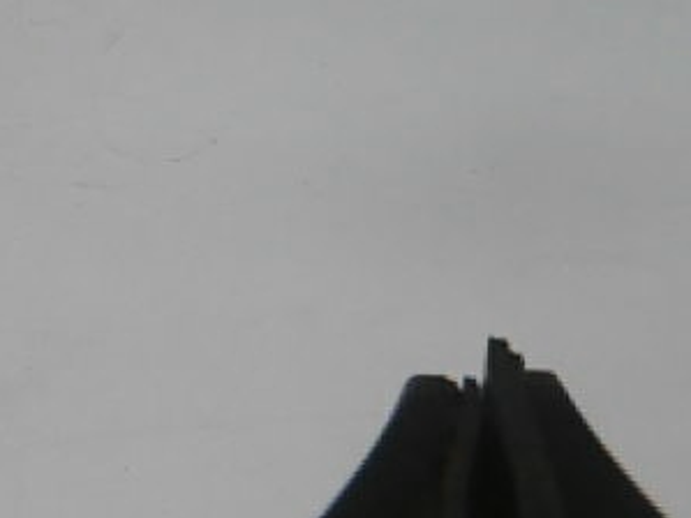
<question>How long would a straight line from point (405, 320) to point (162, 412) be in mm? No need to be exact. Digits only.</question>
<answer>75</answer>
<question>Point (162, 412) is how far from the camera in mm? No need to be exact. Digits only.</question>
<answer>336</answer>
<question>Tell me the distance from the camera to point (454, 163). Answer in mm. No need to be exact. Digits only.</question>
<answer>381</answer>
<question>Which one is deeper in the image, point (56, 493) or point (308, 146)?</question>
<answer>point (308, 146)</answer>
<question>More than 200 mm between the camera and point (608, 287)?</question>
<answer>yes</answer>
<question>How far away does point (165, 373) sit from the point where this was shot in mm? No need to be exact. Digits only.</question>
<answer>342</answer>
